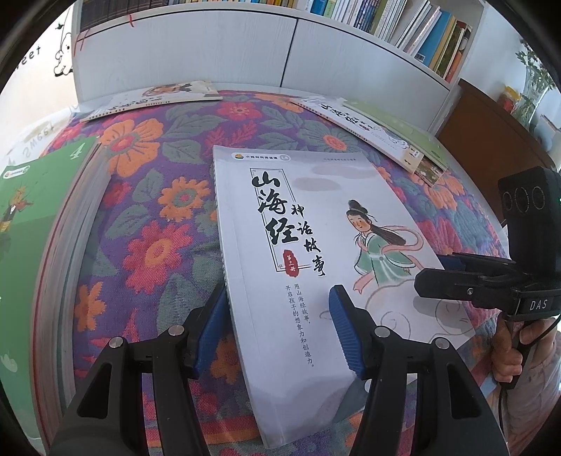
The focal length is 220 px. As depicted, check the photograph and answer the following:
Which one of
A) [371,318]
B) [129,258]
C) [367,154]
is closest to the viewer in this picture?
[371,318]

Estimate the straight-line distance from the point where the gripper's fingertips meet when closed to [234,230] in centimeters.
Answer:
4.7

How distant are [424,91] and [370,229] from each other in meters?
0.56

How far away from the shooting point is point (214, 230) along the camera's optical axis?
0.460ft

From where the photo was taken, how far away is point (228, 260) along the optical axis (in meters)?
0.13

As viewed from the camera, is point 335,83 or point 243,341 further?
point 335,83

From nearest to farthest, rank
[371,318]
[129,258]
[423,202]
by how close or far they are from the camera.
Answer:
[371,318] → [129,258] → [423,202]

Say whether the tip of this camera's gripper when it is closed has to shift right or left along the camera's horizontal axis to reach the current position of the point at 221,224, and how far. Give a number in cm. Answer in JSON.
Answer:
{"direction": "left", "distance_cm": 3.8}

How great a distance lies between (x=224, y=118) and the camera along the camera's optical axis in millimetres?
229

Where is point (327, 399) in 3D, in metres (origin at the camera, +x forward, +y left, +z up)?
(0.088, -0.026, -0.088)

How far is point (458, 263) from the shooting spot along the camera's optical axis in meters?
0.14

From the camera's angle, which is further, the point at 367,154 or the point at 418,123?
the point at 418,123

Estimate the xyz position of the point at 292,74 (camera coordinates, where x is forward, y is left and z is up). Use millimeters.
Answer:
(370, -29, 342)

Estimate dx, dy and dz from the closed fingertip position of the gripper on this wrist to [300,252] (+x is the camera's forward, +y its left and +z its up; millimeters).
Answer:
(10, -14, 23)

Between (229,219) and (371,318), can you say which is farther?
(229,219)

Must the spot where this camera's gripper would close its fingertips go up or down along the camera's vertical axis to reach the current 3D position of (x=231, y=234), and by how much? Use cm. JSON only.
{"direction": "up", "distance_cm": 3.5}

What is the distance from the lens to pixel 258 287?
0.12m

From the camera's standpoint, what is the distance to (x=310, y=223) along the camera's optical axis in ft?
0.51

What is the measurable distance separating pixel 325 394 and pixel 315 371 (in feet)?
0.05

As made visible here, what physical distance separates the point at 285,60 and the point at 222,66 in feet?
0.43

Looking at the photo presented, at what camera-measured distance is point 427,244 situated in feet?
0.54

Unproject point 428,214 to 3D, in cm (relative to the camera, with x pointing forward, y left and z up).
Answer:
(20.7, -17.5, 2.3)

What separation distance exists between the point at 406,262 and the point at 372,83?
0.47 metres

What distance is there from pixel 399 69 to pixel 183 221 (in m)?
0.57

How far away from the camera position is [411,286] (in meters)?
0.14

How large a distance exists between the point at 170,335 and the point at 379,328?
0.08m

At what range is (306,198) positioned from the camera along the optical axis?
6.75 inches
